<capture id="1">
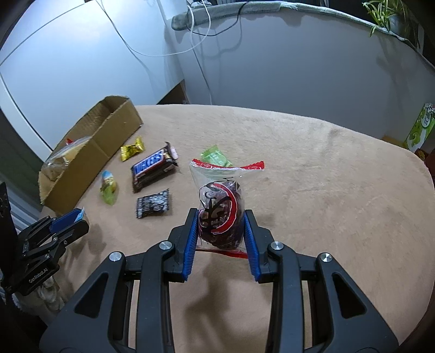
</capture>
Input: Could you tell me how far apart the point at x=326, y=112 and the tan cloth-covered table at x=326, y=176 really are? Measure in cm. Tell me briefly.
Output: Around 54.0 cm, point to point.
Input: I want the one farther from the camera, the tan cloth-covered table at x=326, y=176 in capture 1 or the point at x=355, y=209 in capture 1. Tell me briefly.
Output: That's the tan cloth-covered table at x=326, y=176 in capture 1.
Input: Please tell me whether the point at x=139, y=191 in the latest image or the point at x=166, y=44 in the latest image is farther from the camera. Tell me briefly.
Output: The point at x=166, y=44 in the latest image, I'd say.
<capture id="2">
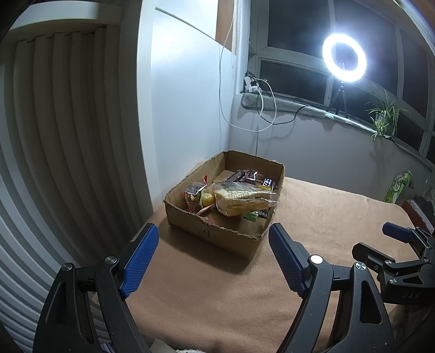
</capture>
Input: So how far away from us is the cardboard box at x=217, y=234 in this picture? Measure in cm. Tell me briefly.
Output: Roughly 23.0 cm from the viewpoint.
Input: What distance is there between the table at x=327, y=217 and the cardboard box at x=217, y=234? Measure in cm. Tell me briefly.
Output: I get 27.8 cm.
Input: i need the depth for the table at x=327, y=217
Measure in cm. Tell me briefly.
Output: It's 32.9 cm away.
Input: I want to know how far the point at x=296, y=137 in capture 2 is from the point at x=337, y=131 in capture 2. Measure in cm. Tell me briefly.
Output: Estimated: 23.4 cm.
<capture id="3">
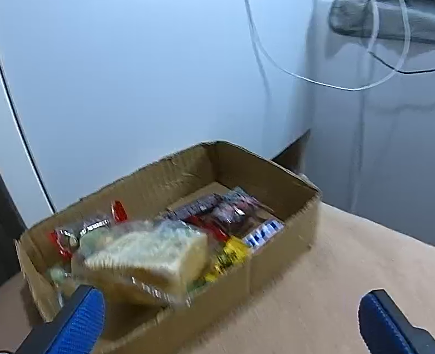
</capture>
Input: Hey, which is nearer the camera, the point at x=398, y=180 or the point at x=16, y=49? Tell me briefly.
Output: I'd say the point at x=16, y=49.
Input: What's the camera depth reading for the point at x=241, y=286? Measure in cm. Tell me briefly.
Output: That's 26.1 cm.
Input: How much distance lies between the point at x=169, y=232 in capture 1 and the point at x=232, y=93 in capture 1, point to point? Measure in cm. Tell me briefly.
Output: 66.7 cm
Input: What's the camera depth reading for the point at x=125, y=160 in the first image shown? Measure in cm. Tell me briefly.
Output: The depth is 25.0 cm.
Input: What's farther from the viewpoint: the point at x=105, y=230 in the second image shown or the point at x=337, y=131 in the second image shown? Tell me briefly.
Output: The point at x=337, y=131 in the second image shown is deeper.
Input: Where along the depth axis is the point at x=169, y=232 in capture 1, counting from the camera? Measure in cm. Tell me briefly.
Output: 17.0 cm.
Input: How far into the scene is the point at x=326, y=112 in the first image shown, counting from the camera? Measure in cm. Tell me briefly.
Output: I'd estimate 54.2 cm.
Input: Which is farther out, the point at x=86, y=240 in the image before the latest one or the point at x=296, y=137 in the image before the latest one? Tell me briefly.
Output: the point at x=296, y=137 in the image before the latest one
